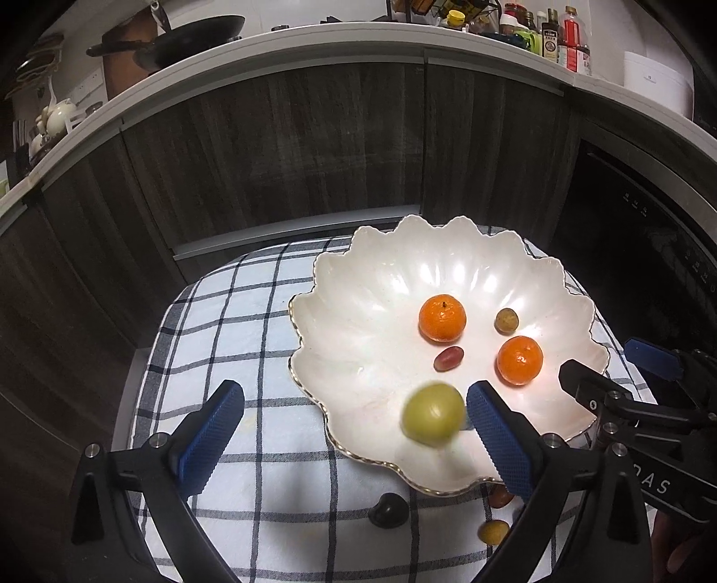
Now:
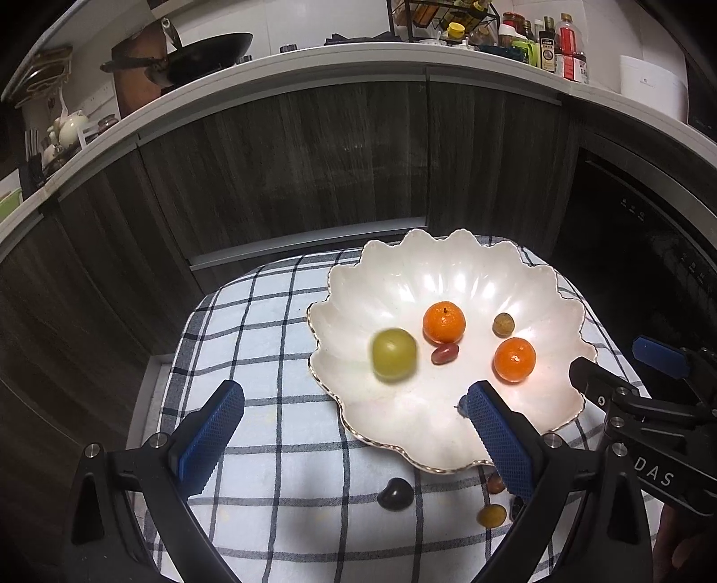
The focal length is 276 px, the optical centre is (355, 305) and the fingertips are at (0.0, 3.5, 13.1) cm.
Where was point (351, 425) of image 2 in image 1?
[337, 439]
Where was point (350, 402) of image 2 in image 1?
[336, 411]
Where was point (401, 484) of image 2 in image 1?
[395, 499]
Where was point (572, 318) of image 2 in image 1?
[581, 316]
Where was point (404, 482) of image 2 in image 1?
[398, 498]
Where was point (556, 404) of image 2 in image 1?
[563, 410]
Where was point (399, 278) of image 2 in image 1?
[392, 267]
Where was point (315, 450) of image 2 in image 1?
[298, 460]
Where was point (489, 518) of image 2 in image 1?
[491, 535]
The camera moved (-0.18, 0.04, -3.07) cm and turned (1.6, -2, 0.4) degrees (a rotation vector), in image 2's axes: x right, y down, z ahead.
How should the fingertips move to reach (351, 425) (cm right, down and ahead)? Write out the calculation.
Match in image 1: (337, 439)
Lens distortion: too large to triangulate
Depth ≈ 17.8 cm
Right of the camera ≈ -0.3 cm
Down from the camera ≈ 8.3 cm
From the fingertips = (right, down, depth) − fingertips = (-0.3, 8.3, 17.8) − (0.0, 3.5, 13.1) = (-0.3, 4.8, 4.7) cm
Is that point where the fingertips would close? no
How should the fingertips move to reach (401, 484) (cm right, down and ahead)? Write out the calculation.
Match in image 1: (395, 499)
Lens distortion: too large to triangulate
Depth ≈ 18.3 cm
Right of the camera ≈ 3.6 cm
Down from the camera ≈ 14.1 cm
From the fingertips = (right, down, depth) − fingertips = (3.6, 14.1, 18.3) − (0.0, 3.5, 13.1) = (3.6, 10.6, 5.2) cm
Is that point where the fingertips would close? no
